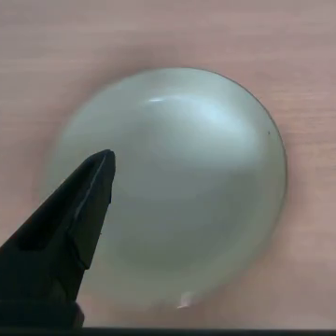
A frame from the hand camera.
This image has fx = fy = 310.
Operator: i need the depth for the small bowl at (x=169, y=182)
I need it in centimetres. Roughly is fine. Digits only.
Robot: 23
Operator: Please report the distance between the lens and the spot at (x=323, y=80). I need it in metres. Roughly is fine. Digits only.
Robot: 0.24
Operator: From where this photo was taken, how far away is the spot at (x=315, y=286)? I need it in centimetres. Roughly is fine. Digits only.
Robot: 18
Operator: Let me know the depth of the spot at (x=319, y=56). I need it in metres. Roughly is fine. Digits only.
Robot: 0.25
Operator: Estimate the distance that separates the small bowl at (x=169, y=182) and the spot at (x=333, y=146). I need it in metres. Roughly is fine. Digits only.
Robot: 0.13
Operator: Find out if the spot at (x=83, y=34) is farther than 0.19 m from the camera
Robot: Yes.
